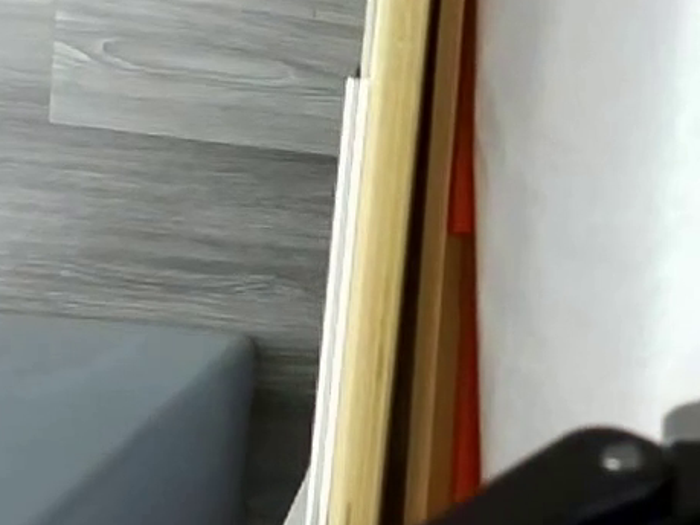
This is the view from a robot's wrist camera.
Q: Does pixel x=668, y=161 appear deeper in the image than pixel x=151, y=167? Write 1 for yes and 0 for no.
A: 0
Q: camera to pixel x=246, y=435 distance pls
Tell me briefly.
A: 109.6 cm.
Q: So how far away from us is pixel x=179, y=141 in this picture? Answer in a sentence.
A: It's about 109.0 cm away.
Q: For this image, determine the depth of pixel x=365, y=206. Answer in a sentence.
A: The camera is 28.8 cm from pixel x=365, y=206.
Q: how about pixel x=44, y=112, is it farther than 45 cm from the camera
Write 1 for yes and 0 for no.
A: 1
